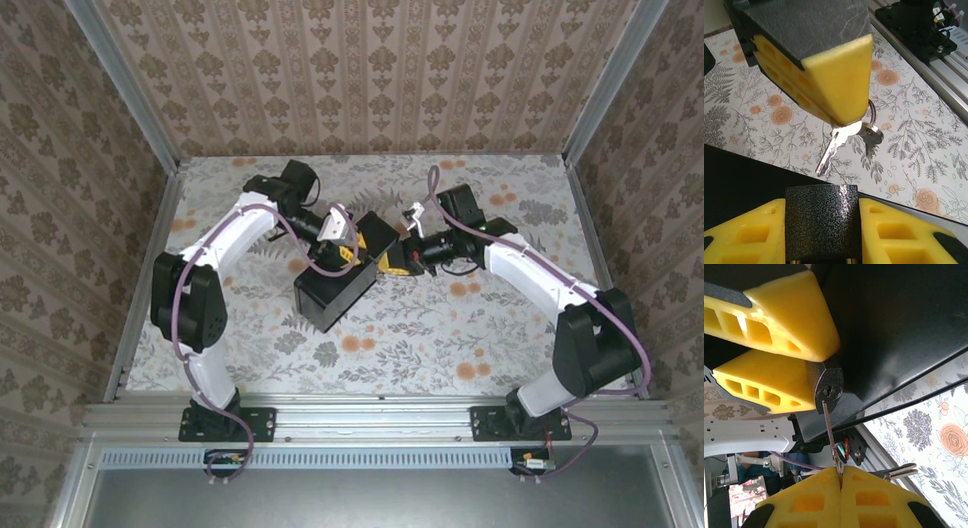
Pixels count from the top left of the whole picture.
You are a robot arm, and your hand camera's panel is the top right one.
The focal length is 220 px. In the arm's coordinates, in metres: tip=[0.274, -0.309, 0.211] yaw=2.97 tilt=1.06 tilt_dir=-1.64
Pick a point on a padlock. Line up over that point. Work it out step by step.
Padlock: at (822, 216)
Spot straight below the gripper: (822, 210)
Offset right in the picture ≈ 0.001 m
Offset up in the picture ≈ -0.005 m
Picture right, in the arm's axes = (cos(yaw), sin(yaw)) = (cos(2.97), sin(2.97)) = (-0.985, 0.171)
Picture up, in the arm's axes = (-sin(yaw), cos(yaw)) = (-0.171, -0.985)
Move = offset right × picture right + offset up × picture up = 0.001 × (-0.985, 0.171) + (-0.005) × (-0.171, -0.985) = (0.000, 0.005) m
Goal = tip + move = (0.274, -0.309) + (0.000, 0.005) = (0.274, -0.304) m
Distance to move = √(0.000² + 0.005²) = 0.005 m
Lined up to begin with (within 0.02 m)? 0.005 < 0.02, so yes
